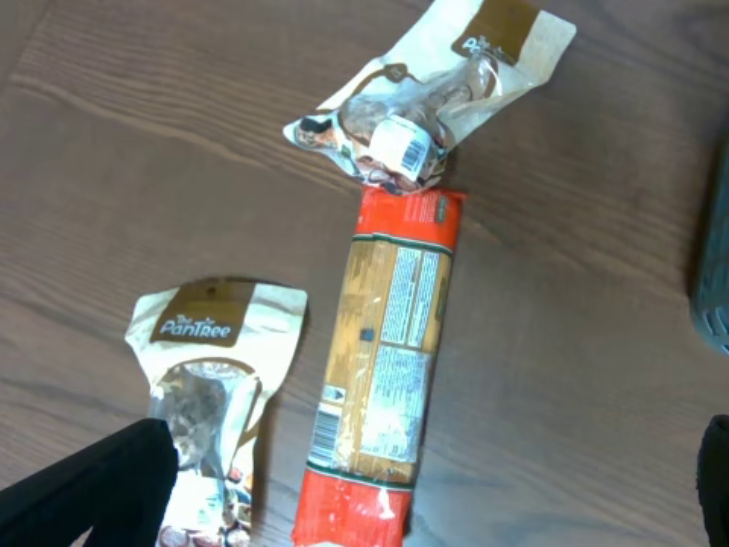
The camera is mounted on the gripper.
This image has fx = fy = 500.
From the lens, the surface at (700, 345) is about 15 inches away.
From the viewpoint of this photo, the surface at (561, 234) is 16 inches away.
The surface at (138, 284) is at a depth of 18 inches.
